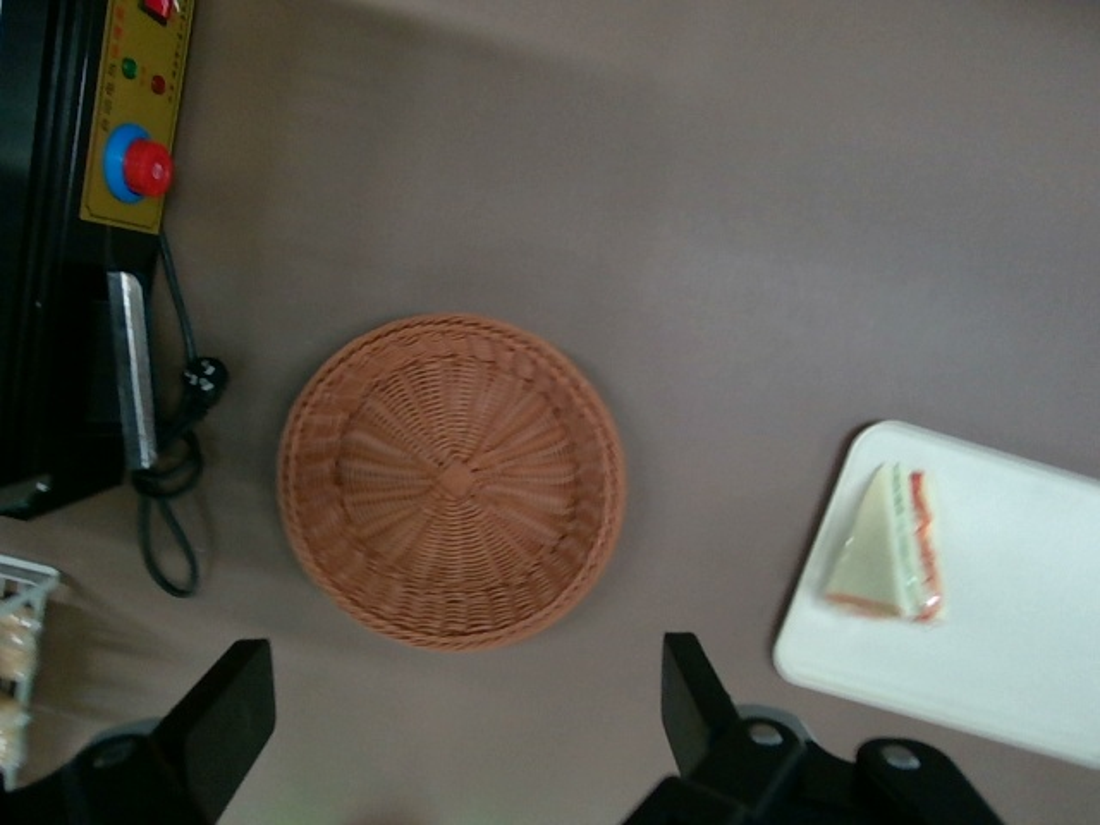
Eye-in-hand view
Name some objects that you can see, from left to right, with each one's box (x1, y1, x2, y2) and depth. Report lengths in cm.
black electric appliance: [0, 0, 192, 517]; 46.2 cm
white tray: [0, 555, 60, 791]; 62.3 cm
brown wicker basket: [278, 315, 626, 650]; 60.8 cm
white tray: [773, 421, 1100, 768]; 63.6 cm

